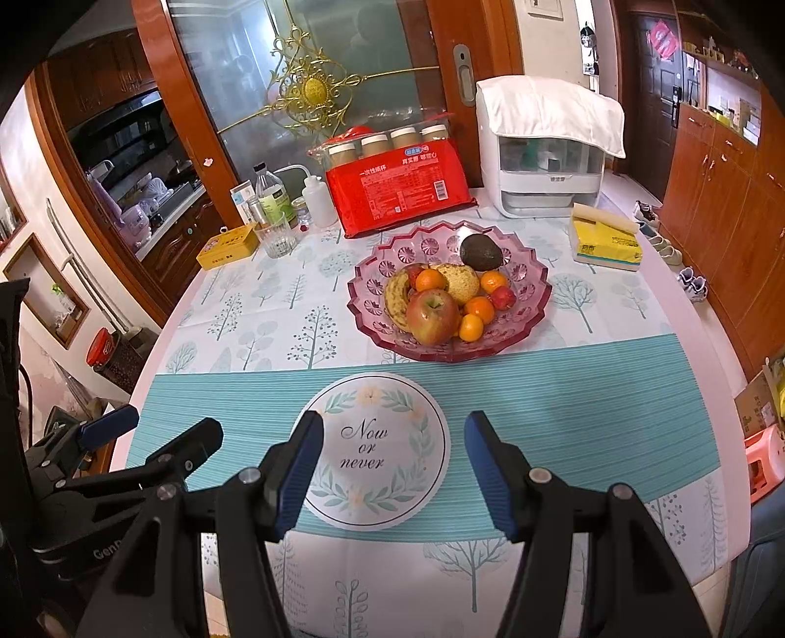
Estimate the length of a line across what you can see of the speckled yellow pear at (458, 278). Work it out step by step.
True span: about 5.8 cm
Edges: (448, 263), (472, 298)
Apparent span = sqrt((472 - 448)^2 + (298 - 263)^2) = 42 px
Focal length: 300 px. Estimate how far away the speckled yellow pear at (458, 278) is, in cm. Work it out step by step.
Depth = focal length * true span / apparent span = 300 * 5.8 / 42 = 41.4 cm
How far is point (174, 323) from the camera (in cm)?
59.6
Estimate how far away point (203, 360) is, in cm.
49.3
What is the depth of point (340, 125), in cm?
59.7
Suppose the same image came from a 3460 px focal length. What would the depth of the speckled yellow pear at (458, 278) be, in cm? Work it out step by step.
Depth = focal length * true span / apparent span = 3460 * 5.8 / 42 = 477.8 cm
